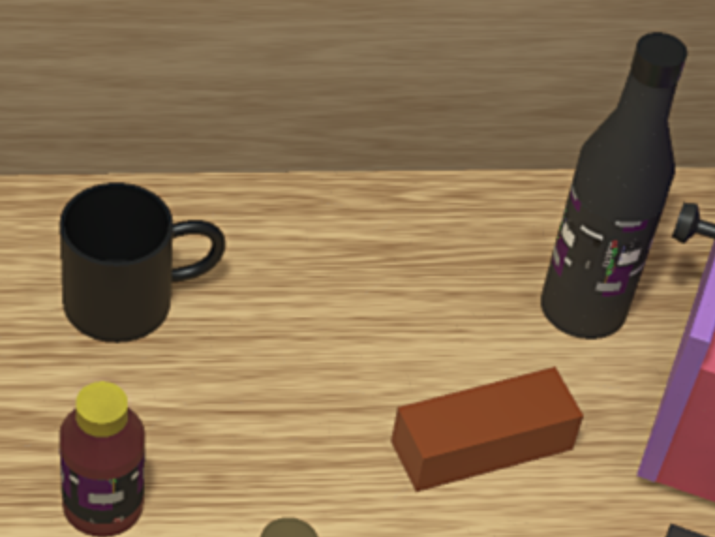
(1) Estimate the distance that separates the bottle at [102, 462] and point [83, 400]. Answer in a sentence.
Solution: My estimate is 1.5in.
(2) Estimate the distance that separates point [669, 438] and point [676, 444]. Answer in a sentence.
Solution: My estimate is 0.3in.
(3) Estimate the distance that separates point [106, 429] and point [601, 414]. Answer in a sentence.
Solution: My estimate is 13.6in.
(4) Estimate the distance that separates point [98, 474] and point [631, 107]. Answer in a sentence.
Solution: My estimate is 15.1in.
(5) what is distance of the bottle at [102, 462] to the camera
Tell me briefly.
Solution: Depth: 41.2in.
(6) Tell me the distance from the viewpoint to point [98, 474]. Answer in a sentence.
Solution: That's 41.4in.
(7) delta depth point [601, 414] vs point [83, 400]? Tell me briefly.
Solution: About 6.4in.
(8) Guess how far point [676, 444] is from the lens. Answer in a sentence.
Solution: I'd say 44.4in.
